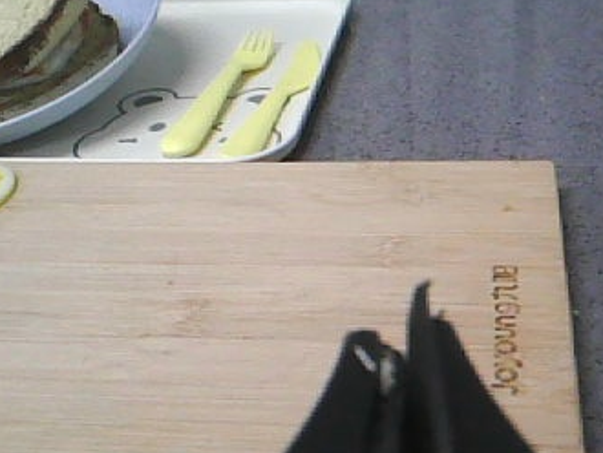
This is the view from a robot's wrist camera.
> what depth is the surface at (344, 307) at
Its depth is about 348 mm.
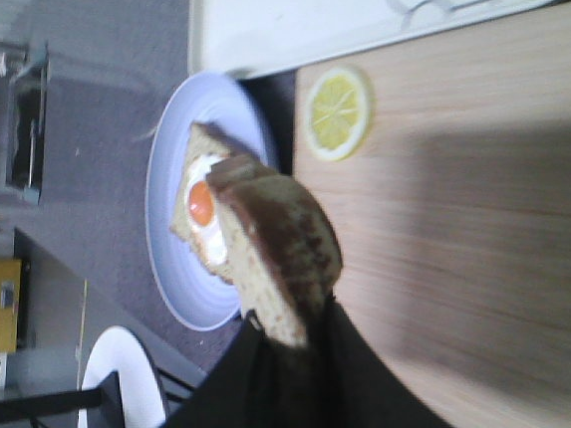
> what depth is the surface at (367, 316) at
Its depth is about 276 mm.
